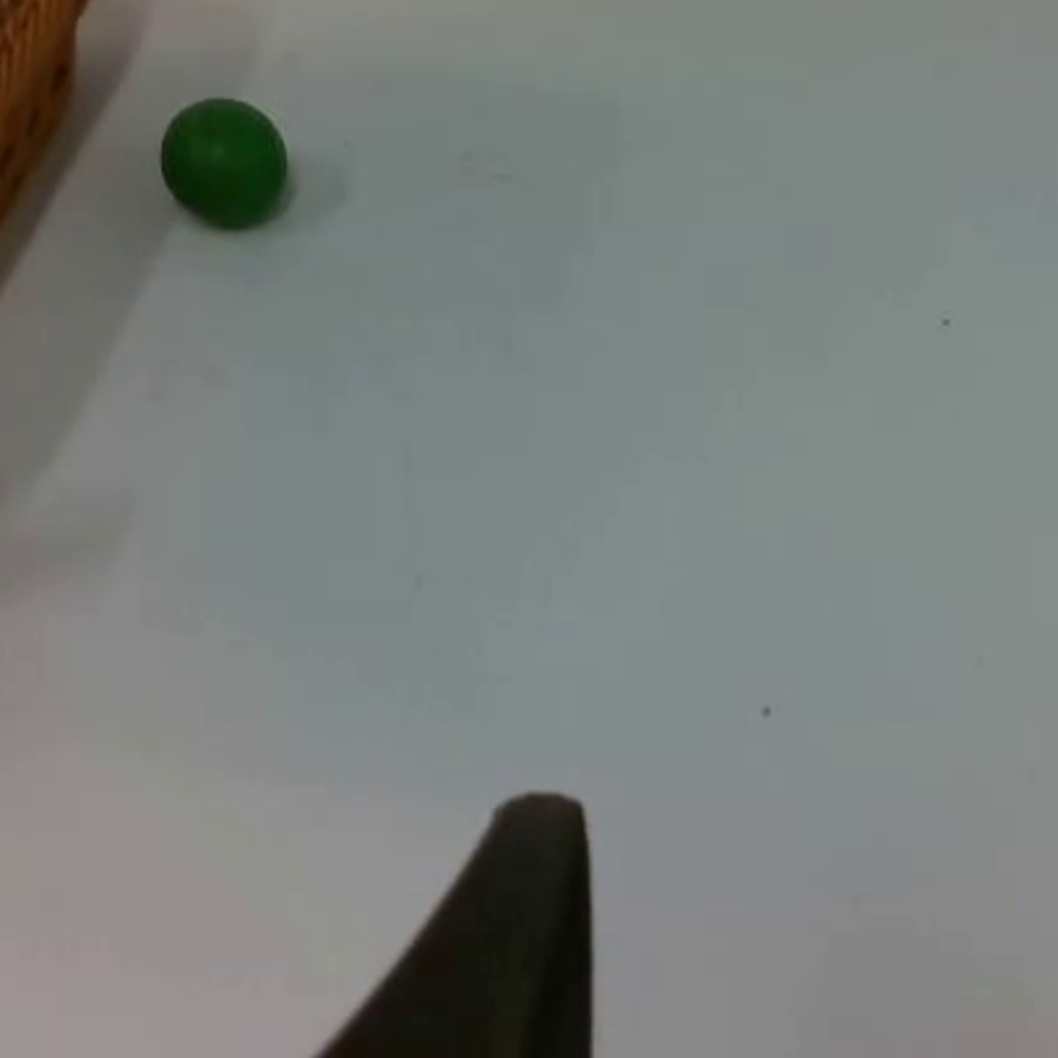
Any idea how wide the green ball at (225, 147) is?
=> 4.1 cm
